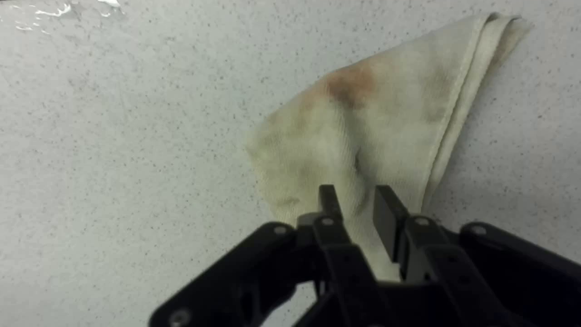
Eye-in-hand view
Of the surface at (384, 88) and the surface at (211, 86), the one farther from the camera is the surface at (211, 86).
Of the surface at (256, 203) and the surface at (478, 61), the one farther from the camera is the surface at (256, 203).
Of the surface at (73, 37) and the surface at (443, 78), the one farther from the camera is the surface at (73, 37).
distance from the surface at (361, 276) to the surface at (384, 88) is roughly 16.4 centimetres
